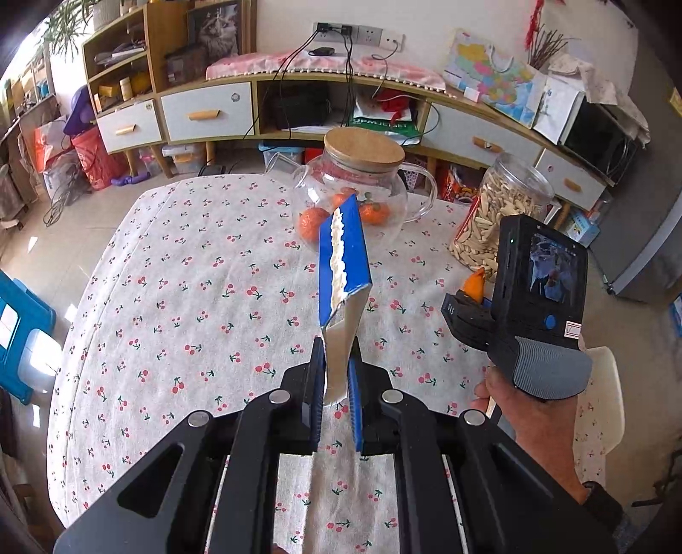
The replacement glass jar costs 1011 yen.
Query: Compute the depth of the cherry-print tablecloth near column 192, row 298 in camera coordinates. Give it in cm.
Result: 26.1
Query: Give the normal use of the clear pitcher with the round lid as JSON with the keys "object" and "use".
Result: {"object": "pitcher", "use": "holding and pouring drinks"}
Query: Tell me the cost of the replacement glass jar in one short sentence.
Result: The replacement glass jar costs 1011 yen.
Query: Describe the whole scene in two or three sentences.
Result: A black gripper holds a blue and white item above a table covered with a cherry-patterned cloth. On the table are a clear pitcher with orange-red round items inside and a clear jar of pale pieces, while a hand holds a black device with a screen on the right. Behind the table is a long desk with white drawers, cables and a microwave.
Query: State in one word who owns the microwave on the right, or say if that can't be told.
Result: Unknown
